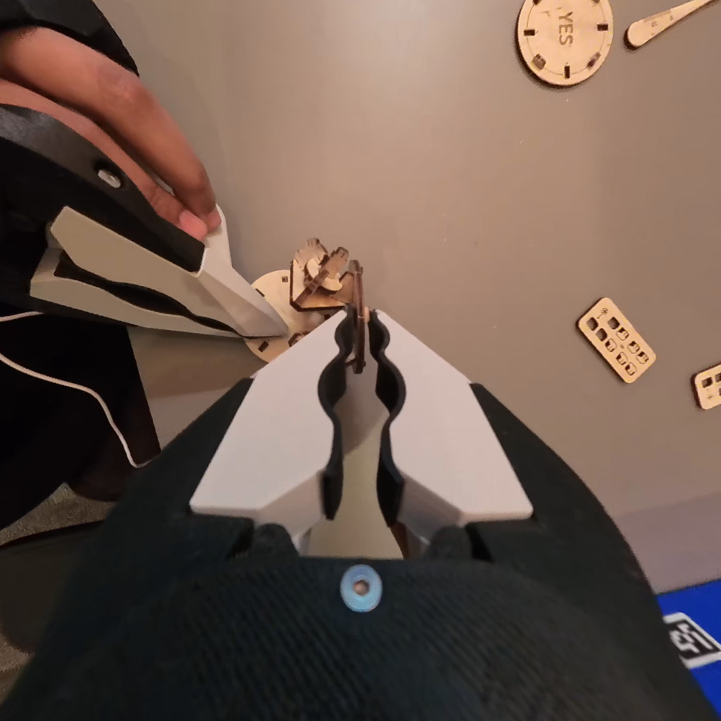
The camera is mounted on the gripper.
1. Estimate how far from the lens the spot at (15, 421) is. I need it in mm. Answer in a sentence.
The spot at (15, 421) has a depth from the camera of 210 mm.
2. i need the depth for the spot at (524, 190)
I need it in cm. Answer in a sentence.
From where the picture was taken, the spot at (524, 190) is about 19.6 cm away.
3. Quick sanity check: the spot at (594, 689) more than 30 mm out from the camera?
Yep
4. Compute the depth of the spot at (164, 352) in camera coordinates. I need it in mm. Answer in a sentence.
The spot at (164, 352) appears at a camera distance of 197 mm.
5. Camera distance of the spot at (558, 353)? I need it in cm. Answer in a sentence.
The camera sees the spot at (558, 353) at a depth of 21.5 cm.
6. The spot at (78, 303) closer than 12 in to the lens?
Yep
